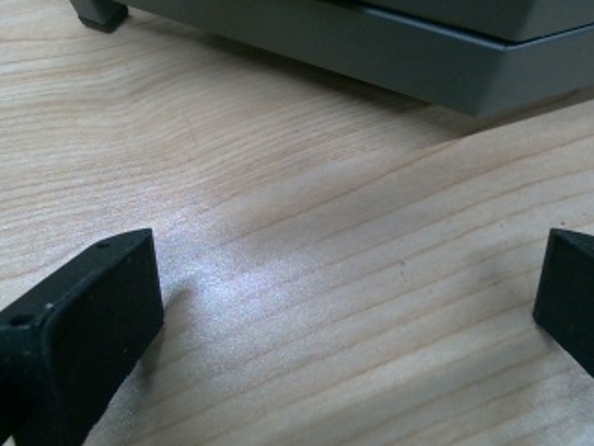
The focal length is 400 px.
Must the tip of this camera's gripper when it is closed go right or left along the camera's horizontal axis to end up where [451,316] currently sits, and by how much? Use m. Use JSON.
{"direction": "right", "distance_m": 0.024}

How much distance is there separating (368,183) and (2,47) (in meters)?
0.134

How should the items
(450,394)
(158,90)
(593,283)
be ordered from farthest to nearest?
(158,90), (450,394), (593,283)

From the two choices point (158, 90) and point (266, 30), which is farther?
point (158, 90)

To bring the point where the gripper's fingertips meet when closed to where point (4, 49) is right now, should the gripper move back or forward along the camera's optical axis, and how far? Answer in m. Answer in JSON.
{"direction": "forward", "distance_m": 0.027}

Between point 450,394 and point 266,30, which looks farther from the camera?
point 266,30

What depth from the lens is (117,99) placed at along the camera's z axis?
12.8cm

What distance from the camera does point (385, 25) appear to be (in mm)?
91

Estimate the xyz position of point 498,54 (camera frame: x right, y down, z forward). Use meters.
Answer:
(0.042, -0.035, 0.083)

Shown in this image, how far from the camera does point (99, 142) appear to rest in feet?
0.397

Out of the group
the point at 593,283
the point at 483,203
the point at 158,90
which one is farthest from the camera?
the point at 158,90

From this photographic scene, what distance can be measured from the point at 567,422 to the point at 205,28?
13.8 cm

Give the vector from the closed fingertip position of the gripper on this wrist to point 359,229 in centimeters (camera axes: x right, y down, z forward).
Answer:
(0.3, -0.5, -0.5)

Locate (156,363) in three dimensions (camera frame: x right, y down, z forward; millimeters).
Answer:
(-32, 32, 93)

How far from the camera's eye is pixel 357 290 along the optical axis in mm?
100

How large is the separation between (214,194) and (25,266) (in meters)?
0.051

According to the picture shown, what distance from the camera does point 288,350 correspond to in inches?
3.69

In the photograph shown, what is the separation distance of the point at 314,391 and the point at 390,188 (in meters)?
0.057

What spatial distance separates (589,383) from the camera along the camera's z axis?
8.9cm

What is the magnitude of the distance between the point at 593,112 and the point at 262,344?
0.401ft

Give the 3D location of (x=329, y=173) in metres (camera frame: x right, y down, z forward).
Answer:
(0.009, -0.014, 0.115)

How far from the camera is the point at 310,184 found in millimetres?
113

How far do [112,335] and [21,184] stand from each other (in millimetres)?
73

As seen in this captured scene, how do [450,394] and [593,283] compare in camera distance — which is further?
[450,394]

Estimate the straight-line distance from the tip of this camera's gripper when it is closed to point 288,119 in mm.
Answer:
43

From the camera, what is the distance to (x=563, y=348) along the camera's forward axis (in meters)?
0.085

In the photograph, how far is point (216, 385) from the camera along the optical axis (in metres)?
0.091
